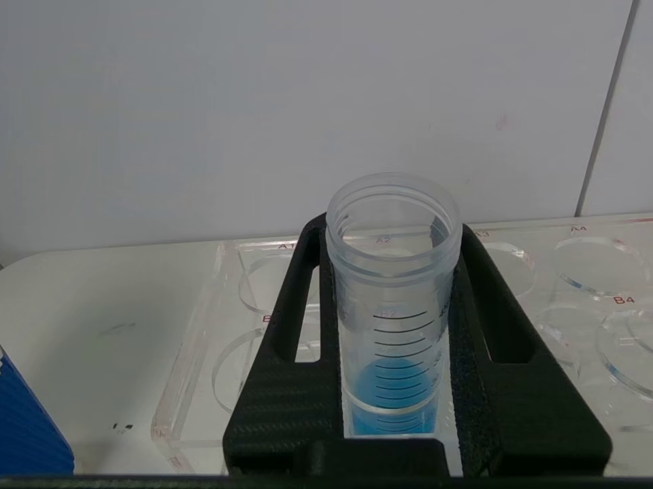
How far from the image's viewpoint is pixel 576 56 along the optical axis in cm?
21.3

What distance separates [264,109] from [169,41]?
2.21 inches

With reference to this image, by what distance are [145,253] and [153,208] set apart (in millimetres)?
38

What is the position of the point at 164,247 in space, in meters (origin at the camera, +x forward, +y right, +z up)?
(0.312, -0.113, -0.002)

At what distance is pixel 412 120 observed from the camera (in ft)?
0.79

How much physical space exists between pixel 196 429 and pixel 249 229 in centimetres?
13.2

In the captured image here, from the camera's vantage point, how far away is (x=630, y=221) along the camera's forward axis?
268 millimetres

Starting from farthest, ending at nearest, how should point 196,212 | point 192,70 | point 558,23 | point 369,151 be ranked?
1. point 196,212
2. point 369,151
3. point 192,70
4. point 558,23

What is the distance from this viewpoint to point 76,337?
0.26 m

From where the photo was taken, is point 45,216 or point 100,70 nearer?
point 100,70

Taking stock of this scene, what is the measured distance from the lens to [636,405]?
0.17 metres

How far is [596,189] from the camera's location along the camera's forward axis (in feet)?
0.86

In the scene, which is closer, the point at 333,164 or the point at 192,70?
the point at 192,70

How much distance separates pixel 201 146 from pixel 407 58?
0.414 ft

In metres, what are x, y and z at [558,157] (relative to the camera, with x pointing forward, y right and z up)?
(0.249, 0.136, 0.051)

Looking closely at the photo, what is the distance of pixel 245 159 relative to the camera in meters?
0.27

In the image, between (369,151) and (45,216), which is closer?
(369,151)

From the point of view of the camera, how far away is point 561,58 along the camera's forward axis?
0.702 feet

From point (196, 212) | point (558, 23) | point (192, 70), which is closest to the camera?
point (558, 23)

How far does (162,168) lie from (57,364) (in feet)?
0.41

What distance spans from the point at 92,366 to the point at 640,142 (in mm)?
334

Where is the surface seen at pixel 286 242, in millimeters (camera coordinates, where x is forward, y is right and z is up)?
(292, -26, 2)

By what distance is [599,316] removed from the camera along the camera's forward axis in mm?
209
